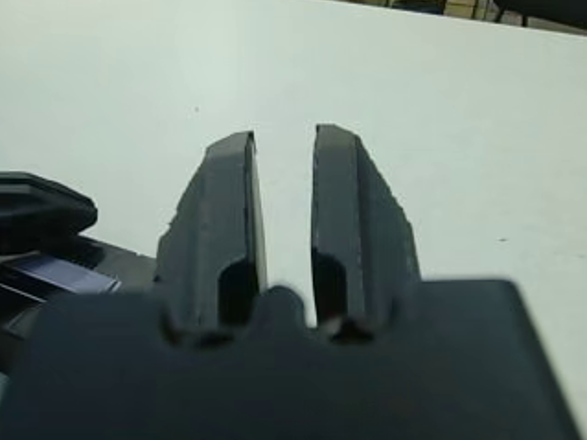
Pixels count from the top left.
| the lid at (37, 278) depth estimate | 22 cm |
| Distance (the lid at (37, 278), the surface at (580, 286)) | 24 cm |
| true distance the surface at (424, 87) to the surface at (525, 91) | 9 cm |
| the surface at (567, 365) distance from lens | 22 cm |
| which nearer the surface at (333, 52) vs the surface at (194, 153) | the surface at (194, 153) |
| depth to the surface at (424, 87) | 46 cm |
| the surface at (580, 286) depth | 26 cm |
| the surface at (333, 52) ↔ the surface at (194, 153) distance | 24 cm |
